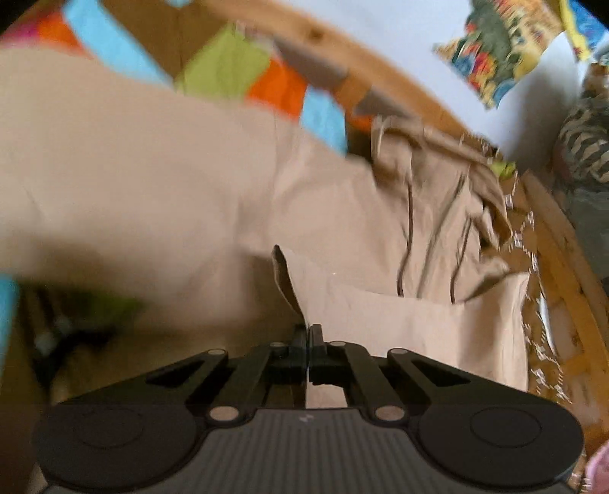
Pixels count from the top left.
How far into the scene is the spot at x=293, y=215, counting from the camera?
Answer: 267 mm
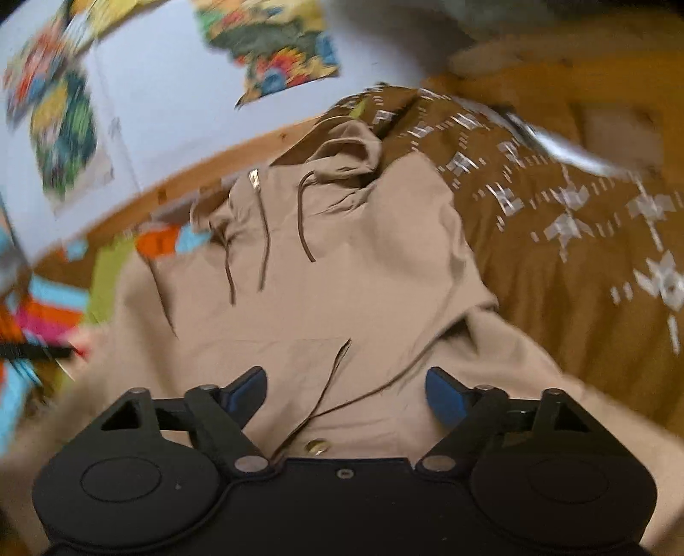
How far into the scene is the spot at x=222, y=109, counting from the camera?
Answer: 574 mm
